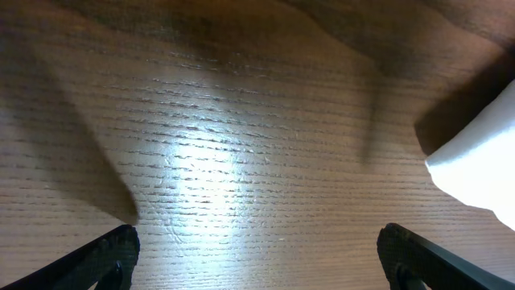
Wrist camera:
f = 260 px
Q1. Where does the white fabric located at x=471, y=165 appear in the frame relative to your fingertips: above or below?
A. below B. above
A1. B. above

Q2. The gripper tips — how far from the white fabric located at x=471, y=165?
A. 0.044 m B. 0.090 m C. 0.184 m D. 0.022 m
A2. B. 0.090 m

